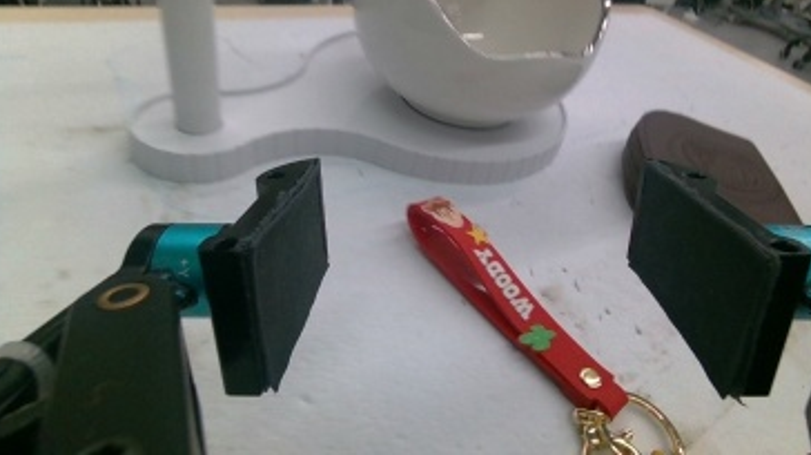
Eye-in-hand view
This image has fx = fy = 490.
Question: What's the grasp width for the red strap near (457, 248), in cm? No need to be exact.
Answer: 2 cm.

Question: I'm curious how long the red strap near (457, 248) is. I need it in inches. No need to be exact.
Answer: 4 in.

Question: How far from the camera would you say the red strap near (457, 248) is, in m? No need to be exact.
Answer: 0.20 m.

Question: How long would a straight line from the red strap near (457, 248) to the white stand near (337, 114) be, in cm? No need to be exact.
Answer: 11 cm.

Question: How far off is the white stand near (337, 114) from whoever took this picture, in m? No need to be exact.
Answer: 0.26 m.

